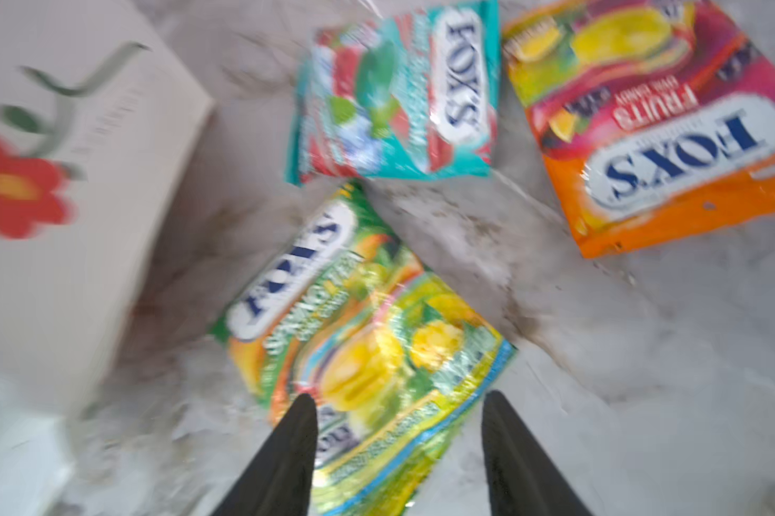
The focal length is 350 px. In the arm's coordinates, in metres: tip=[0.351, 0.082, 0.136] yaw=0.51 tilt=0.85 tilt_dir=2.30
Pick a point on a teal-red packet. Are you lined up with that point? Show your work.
Teal-red packet: pixel (395, 98)
Going straight down, the gripper lands at: (443, 380)
Gap right in the image ≈ -0.021 m
Gap up in the image ≈ 0.161 m
Image right, in the arm's axes = (cos(yaw), sin(yaw)) = (cos(0.51), sin(0.51)) = (0.873, 0.488)
Image up, in the arm's axes = (-sin(yaw), cos(yaw)) = (-0.488, 0.873)
Move = gap right * image right + gap up * image up = -0.021 * (0.873, 0.488) + 0.161 * (-0.488, 0.873) = (-0.097, 0.130) m
Goal = tip + move = (0.351, 0.082) + (-0.097, 0.130) = (0.254, 0.212) m
Distance to move = sqrt((-0.097)^2 + 0.130^2) = 0.162 m
Lined up (within 0.02 m)? 0.162 >= 0.02, so no
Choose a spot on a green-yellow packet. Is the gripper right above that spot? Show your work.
Green-yellow packet: pixel (367, 344)
Going straight down, the gripper lands at: (443, 380)
Gap right in the image ≈ -0.042 m
Gap up in the image ≈ 0.018 m
Image right, in the arm's axes = (cos(yaw), sin(yaw)) = (cos(0.51), sin(0.51)) = (0.873, 0.488)
Image up, in the arm's axes = (-sin(yaw), cos(yaw)) = (-0.488, 0.873)
Move = gap right * image right + gap up * image up = -0.042 * (0.873, 0.488) + 0.018 * (-0.488, 0.873) = (-0.045, -0.005) m
Goal = tip + move = (0.351, 0.082) + (-0.045, -0.005) = (0.306, 0.077) m
Distance to move = sqrt((-0.045)^2 + (-0.005)^2) = 0.045 m
Lined up (within 0.02 m)? 0.045 >= 0.02, so no
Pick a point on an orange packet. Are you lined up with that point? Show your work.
Orange packet: pixel (668, 115)
Going straight down, the gripper lands at: (443, 380)
Gap right in the image ≈ 0.132 m
Gap up in the image ≈ 0.128 m
Image right, in the arm's axes = (cos(yaw), sin(yaw)) = (cos(0.51), sin(0.51)) = (0.873, 0.488)
Image up, in the arm's axes = (-sin(yaw), cos(yaw)) = (-0.488, 0.873)
Move = gap right * image right + gap up * image up = 0.132 * (0.873, 0.488) + 0.128 * (-0.488, 0.873) = (0.053, 0.176) m
Goal = tip + move = (0.351, 0.082) + (0.053, 0.176) = (0.404, 0.258) m
Distance to move = sqrt(0.053^2 + 0.176^2) = 0.184 m
Lined up (within 0.02 m)? 0.184 >= 0.02, so no
